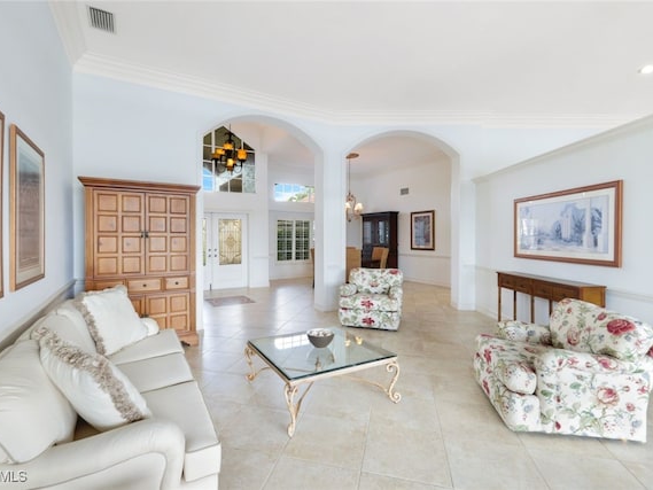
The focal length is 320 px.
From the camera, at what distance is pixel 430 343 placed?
12.9ft

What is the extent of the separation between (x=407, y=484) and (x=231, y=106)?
4.47 metres

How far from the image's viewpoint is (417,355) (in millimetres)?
3569

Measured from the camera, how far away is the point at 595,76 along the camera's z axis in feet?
13.3

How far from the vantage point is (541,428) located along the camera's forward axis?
2.13m

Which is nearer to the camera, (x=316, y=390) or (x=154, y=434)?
(x=154, y=434)

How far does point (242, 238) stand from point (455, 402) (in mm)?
6388

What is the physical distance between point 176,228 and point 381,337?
2.81 metres

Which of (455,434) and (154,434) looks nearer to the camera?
(154,434)

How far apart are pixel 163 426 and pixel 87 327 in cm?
139

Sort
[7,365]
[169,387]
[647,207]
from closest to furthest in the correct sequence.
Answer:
[7,365]
[169,387]
[647,207]

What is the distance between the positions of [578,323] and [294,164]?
7.67 meters

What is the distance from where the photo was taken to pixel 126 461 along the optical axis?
3.77 feet

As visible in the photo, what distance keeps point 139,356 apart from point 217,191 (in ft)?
18.4

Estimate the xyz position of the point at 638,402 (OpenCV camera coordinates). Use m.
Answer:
(1.90, 0.96, 2.06)

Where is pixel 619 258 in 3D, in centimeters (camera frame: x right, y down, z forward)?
(277, 13, 320)

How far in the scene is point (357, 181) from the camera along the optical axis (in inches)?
421

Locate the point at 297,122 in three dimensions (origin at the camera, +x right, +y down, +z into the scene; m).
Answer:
(-0.45, -1.86, 4.90)

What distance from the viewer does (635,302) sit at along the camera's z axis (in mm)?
3080

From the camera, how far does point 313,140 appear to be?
5.06m

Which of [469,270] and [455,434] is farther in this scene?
[469,270]

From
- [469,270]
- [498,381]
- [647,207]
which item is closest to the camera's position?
[498,381]

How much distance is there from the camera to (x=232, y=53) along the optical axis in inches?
136
